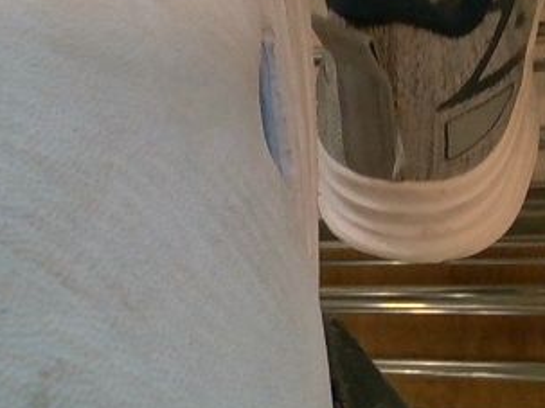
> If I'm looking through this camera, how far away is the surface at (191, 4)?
7.2 centimeters.
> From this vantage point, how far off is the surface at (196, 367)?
6.4 centimeters.
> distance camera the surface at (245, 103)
7.4 centimeters.
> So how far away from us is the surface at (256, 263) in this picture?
7.0 centimeters.
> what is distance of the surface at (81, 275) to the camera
6.0 centimeters.
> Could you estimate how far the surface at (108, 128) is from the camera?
6.3 centimeters.
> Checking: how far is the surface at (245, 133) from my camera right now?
7.3 centimeters.
